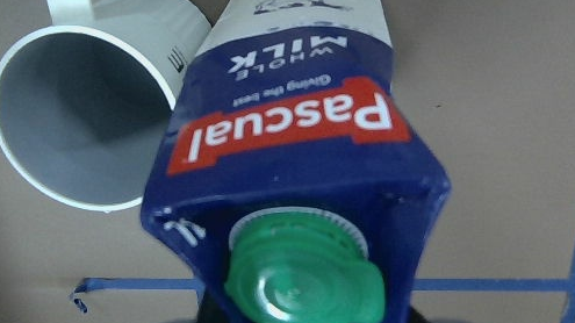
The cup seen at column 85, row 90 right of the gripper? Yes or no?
no
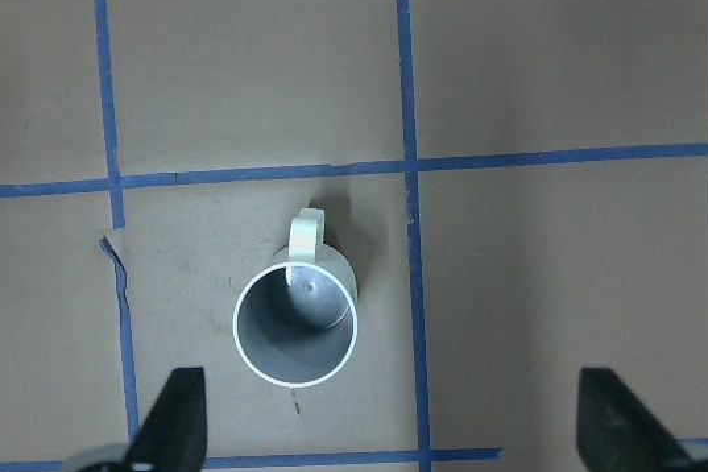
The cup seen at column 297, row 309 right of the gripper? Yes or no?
no
